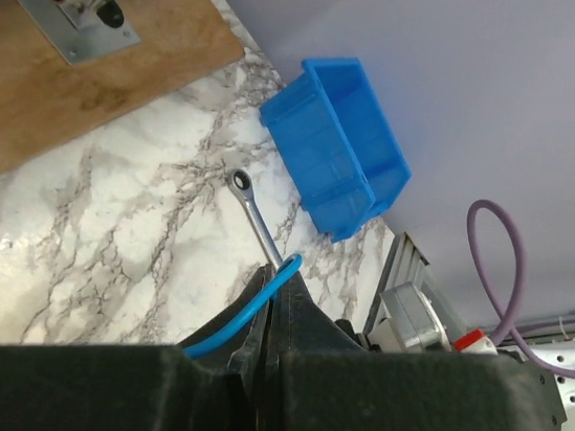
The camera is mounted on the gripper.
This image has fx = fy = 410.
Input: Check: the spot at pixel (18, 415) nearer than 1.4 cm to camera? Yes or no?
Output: no
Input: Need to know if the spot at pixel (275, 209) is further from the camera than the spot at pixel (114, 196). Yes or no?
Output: yes
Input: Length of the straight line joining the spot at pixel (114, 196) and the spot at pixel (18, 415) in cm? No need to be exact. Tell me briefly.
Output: Best guess: 40 cm.
